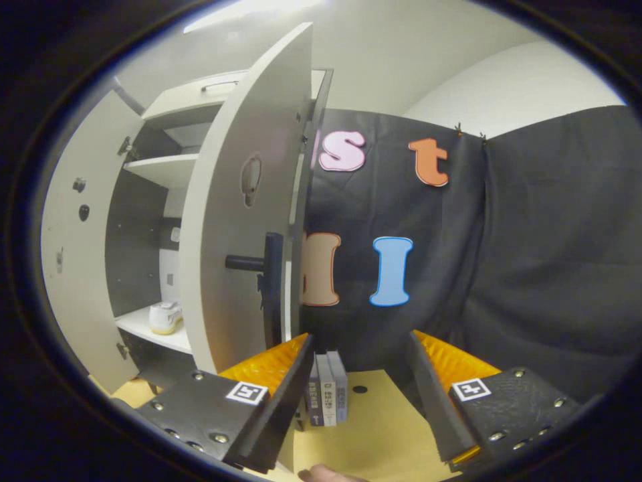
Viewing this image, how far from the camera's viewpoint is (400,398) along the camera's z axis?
54.9 centimetres

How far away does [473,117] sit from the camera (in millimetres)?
908

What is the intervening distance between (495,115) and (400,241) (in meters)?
1.100

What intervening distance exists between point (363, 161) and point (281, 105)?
698 mm

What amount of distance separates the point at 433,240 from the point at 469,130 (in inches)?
36.98

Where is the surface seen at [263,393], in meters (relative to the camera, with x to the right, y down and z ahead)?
(-0.028, 0.070, 0.065)

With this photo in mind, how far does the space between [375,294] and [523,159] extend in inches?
38.61

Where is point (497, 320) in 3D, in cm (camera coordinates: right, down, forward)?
(73.9, 39.6, 62.6)

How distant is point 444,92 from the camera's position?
3.941 ft

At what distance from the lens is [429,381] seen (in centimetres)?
7.3

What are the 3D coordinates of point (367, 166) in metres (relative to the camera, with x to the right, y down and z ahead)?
(0.186, -0.358, 0.838)

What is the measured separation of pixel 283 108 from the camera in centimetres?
22.0

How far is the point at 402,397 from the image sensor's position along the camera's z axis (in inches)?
21.70

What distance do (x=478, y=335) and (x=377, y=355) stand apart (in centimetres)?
49.4

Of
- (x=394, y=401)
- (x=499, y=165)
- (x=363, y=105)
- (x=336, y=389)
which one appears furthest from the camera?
(x=363, y=105)

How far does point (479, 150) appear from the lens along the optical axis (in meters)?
0.797

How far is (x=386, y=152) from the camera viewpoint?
0.836 meters

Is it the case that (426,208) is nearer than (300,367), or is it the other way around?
(300,367)

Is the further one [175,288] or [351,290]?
[351,290]

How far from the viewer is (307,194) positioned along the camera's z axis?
0.367 meters

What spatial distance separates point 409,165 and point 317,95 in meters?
0.610

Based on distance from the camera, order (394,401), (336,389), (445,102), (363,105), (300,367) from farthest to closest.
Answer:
(363,105), (445,102), (394,401), (336,389), (300,367)
